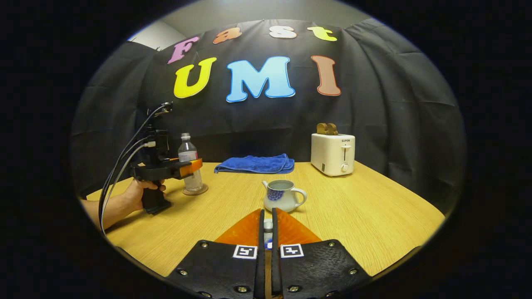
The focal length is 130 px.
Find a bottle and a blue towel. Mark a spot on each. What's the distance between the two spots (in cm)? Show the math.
Bottle: at (187, 152), depth ≈ 33.2 cm
Blue towel: at (250, 164), depth ≈ 56.3 cm
Offset in the image plane ≈ 16.7 cm
Depth offset = 56.3 − 33.2 = 23.1 cm
Straight-line distance = √(offset in the image plane² + depth offset²) = √(16.7² + 23.1²) = 28.5 cm
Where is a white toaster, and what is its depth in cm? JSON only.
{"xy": [333, 146], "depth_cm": 41.6}
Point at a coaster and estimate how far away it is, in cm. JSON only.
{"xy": [204, 189], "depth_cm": 36.9}
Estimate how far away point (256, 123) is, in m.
0.644
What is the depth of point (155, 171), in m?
0.187
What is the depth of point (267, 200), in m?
0.263
